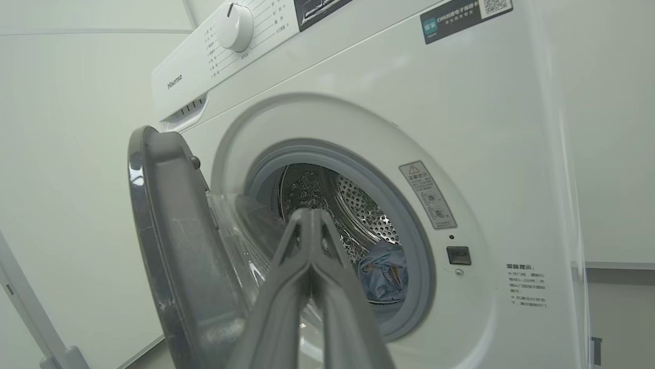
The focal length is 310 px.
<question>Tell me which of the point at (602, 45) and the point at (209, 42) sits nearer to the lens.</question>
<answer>the point at (209, 42)</answer>
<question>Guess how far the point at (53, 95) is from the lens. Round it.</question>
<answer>89 cm</answer>
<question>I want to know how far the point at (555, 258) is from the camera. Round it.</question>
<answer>26 cm</answer>
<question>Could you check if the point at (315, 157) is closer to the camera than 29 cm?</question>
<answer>no</answer>
